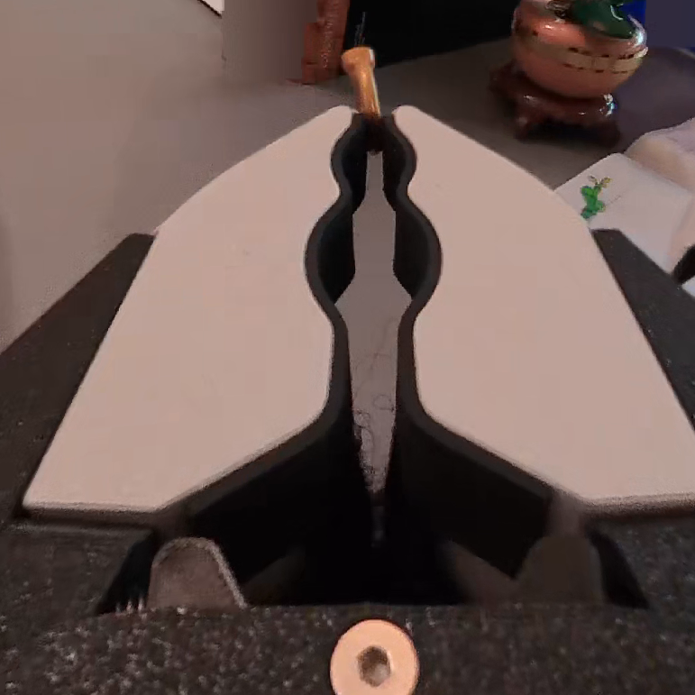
Question: Which of these is closer to the viewer: the point at <680, 352> or the point at <125, 178>?
Answer: point at <680, 352>

Question: Please compare the point at <62, 150> and the point at <665, 431> and say which is nearer to the camera.
Answer: point at <665, 431>

Question: Q: distance between the point at <665, 431> and the point at <680, 352> in metres? Number only.
Answer: 0.011

Question: Compute the norm of the vector from the point at <125, 178> to the point at <62, 150>. Measure in metres. Number only.
Answer: 0.038

